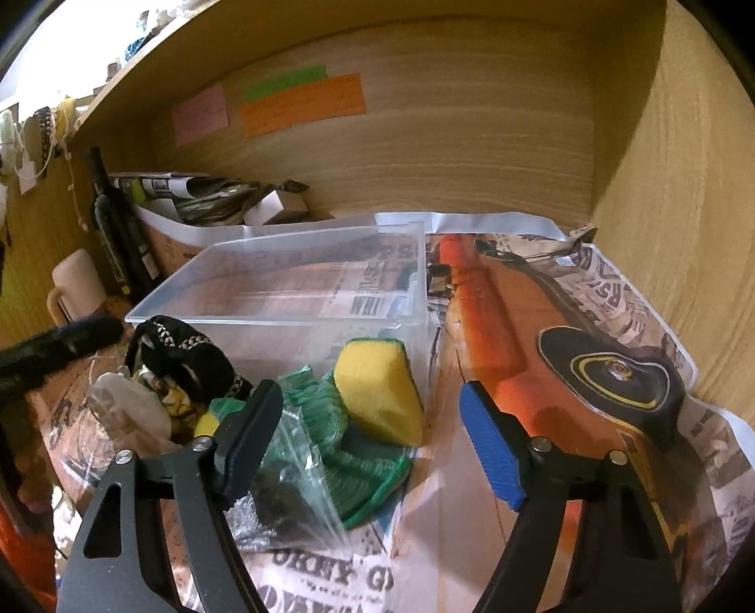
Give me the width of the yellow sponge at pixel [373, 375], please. 3.8 cm wide.
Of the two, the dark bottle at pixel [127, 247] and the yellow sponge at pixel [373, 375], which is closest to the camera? It's the yellow sponge.
